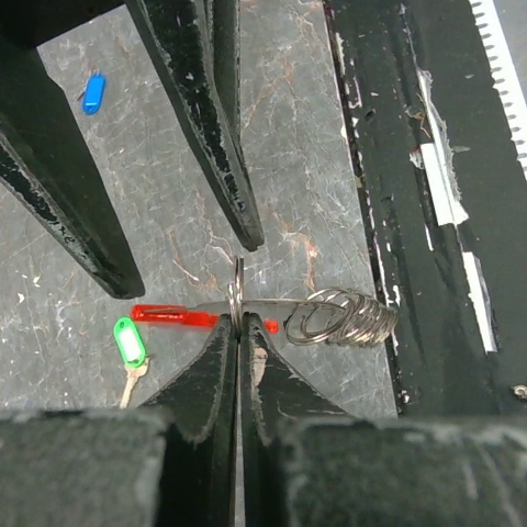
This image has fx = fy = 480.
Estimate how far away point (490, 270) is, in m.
0.333
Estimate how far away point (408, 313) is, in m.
0.348
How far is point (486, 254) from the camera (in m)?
0.337
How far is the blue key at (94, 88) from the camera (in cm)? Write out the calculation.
True size ≈ 4.9 cm
Edges: (89, 115), (98, 73)
Apparent size = √((98 − 89)² + (115 − 73)²) = 43 px
Distance = focal length × true size ÷ apparent size = 480 × 4.9 ÷ 43 = 54.7 cm
